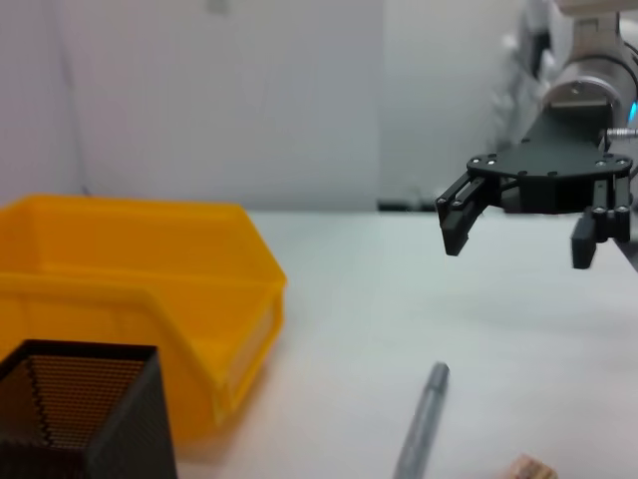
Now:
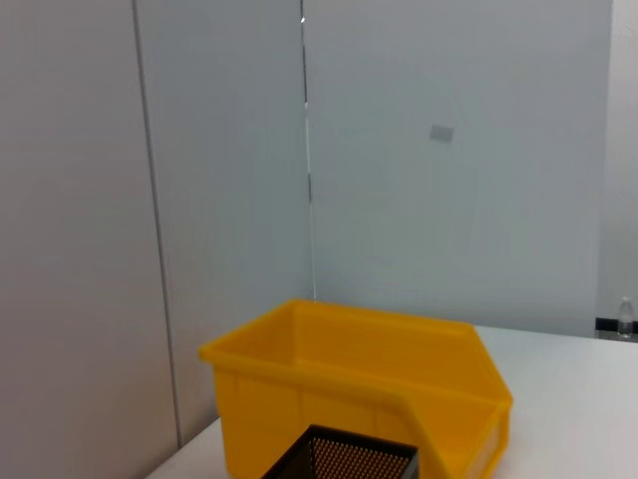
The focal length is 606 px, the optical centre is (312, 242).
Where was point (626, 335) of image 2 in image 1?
[412, 212]
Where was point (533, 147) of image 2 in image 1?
[309, 14]
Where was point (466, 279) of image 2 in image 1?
[251, 164]
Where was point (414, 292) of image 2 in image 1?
[198, 182]
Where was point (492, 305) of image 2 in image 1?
[280, 190]
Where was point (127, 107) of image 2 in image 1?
out of view
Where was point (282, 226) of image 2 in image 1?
[26, 110]
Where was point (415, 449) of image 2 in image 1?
[154, 349]
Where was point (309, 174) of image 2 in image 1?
[59, 47]
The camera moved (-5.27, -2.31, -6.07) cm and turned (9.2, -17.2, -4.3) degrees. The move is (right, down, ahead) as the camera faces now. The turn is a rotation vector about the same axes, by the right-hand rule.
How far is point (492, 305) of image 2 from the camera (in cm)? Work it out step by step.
Same point in image 1: (280, 190)
Lens distortion: small
Corrected for the turn = (280, 190) rotated by (-9.2, 17.2, 4.3) degrees = (466, 293)
Shift in x = 466 - 492 = -26 px
Pixels from centre = 466 - 312 = 154 px
Depth = (focal length * move right - pixels from centre * move ahead) / shift = (606 * (-5.27) - 154 * (-6.07)) / (-26) = (-3193.62 - (-934.78)) / (-26) = -2258.84 / (-26) = 86.9 cm
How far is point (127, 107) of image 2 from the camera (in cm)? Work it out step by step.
Same point in image 1: out of view, so can't triangulate
Depth: about 49.8 cm
